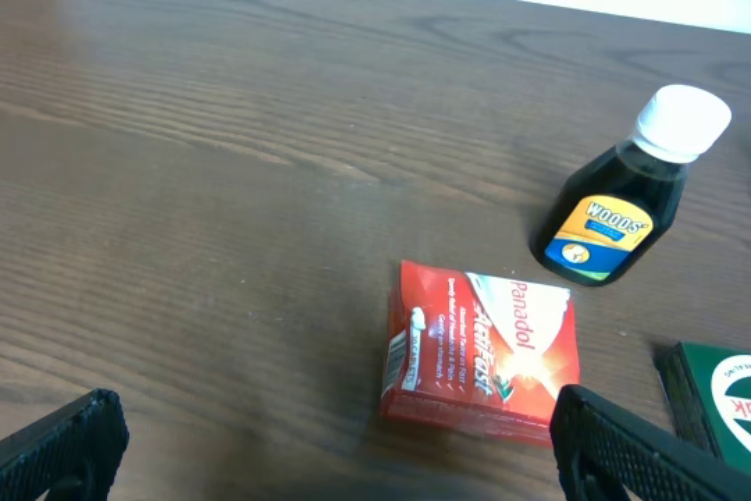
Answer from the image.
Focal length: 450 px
Operator: Should someone who says the bottle at (609, 217) appears left of the gripper in the wrist camera view be corrected?
(A) yes
(B) no
Robot: A
Operator: Should a planner that only sees the right half of the picture be able to grasp the dark green box at (715, 377)?
(A) no
(B) yes
Robot: B
